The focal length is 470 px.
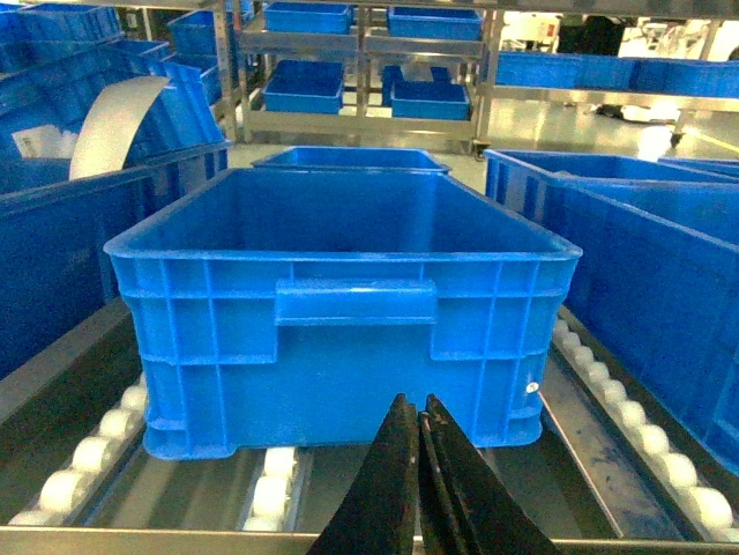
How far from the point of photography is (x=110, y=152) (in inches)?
24.08

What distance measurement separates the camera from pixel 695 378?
388 millimetres

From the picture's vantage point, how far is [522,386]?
35.5 centimetres

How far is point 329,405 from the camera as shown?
34.3cm

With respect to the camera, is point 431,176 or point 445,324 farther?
point 431,176

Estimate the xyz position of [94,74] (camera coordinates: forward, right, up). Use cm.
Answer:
(68.1, -41.9, 31.5)

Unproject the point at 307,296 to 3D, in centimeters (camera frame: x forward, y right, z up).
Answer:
(28.9, -4.4, -0.5)

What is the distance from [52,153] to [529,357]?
750mm

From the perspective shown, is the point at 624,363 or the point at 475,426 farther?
the point at 624,363

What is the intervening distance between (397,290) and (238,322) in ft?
0.349

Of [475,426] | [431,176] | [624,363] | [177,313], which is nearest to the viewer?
[177,313]

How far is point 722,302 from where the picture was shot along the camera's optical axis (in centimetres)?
36.1

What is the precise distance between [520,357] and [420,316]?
9.0 centimetres

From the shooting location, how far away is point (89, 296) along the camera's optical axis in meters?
0.543

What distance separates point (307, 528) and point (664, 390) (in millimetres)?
338

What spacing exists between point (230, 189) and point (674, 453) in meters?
0.575

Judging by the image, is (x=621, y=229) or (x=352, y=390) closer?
(x=352, y=390)

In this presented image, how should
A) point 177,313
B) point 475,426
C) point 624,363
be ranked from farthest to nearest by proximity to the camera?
point 624,363, point 475,426, point 177,313

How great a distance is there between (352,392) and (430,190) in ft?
1.439

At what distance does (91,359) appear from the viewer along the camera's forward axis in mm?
459

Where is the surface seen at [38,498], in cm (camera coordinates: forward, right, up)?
(32.8, -24.1, -14.9)

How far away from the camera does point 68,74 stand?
0.665 meters

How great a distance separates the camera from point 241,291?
296mm
